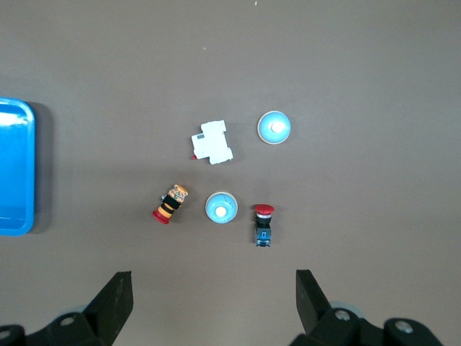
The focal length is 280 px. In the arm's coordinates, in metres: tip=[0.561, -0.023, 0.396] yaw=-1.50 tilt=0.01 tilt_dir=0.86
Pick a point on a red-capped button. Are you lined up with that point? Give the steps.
Red-capped button: pixel (264, 209)
Where the gripper would land: (226, 182)
Offset right in the picture ≈ 0.075 m
Offset up in the picture ≈ -0.050 m
Picture right, in the arm's axes = (cos(yaw), sin(yaw)) = (cos(-1.50), sin(-1.50)) = (0.071, -0.997)
Picture up, in the arm's axes = (-sin(yaw), cos(yaw)) = (0.997, 0.071)
Move = offset right × picture right + offset up × picture up = 0.075 × (0.071, -0.997) + (-0.050) × (0.997, 0.071) = (-0.045, -0.078) m
Target = tip + move = (0.561, -0.023) + (-0.045, -0.078) = (0.516, -0.101) m
Length of the move = √((-0.045)² + (-0.078)²) = 0.090 m
Lined up (within 0.02 m)? 0.090 ≥ 0.02, so no
